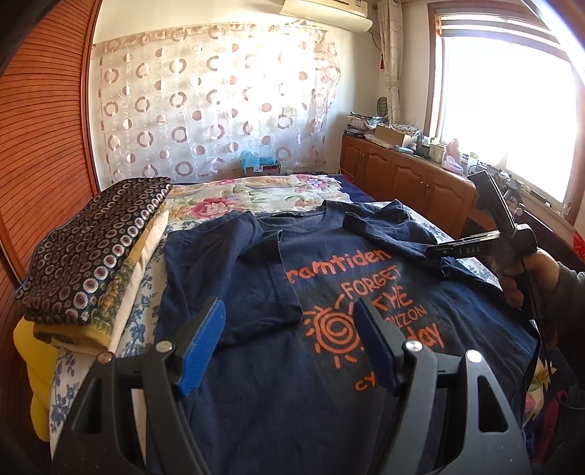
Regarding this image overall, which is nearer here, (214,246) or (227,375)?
(227,375)

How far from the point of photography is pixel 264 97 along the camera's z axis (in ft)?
5.42

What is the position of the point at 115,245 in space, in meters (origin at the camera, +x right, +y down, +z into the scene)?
(-0.195, 0.003, 0.195)

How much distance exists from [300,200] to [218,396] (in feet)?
3.51

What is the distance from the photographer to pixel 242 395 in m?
0.15

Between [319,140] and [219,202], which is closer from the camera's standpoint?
[219,202]

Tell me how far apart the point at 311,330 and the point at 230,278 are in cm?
11.2

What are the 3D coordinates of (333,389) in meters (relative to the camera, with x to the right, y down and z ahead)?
(0.037, 0.124, 0.158)

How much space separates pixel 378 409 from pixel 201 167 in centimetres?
206.2

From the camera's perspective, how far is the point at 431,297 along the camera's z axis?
25.0 cm

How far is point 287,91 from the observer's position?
1670 millimetres

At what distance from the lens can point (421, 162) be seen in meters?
1.30

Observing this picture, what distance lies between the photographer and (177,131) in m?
1.56

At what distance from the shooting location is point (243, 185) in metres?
1.23

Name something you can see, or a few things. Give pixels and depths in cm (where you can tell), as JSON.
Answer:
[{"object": "sheer circle-patterned curtain", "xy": [216, 105], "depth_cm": 156.5}, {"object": "ribbed reddish wooden wardrobe door", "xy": [48, 154]}]

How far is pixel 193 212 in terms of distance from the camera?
994 millimetres

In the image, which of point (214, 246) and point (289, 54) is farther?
point (289, 54)

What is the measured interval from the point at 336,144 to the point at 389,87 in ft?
2.76
